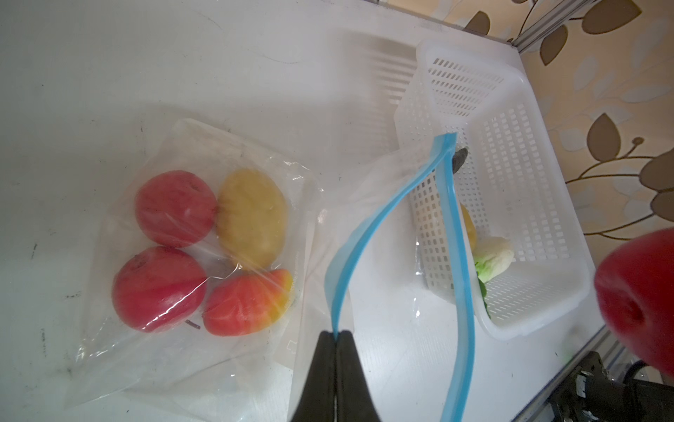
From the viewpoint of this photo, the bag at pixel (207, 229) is 8.1 inches away.
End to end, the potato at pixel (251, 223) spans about 3.7 inches.
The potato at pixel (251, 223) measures 2.6 inches across.
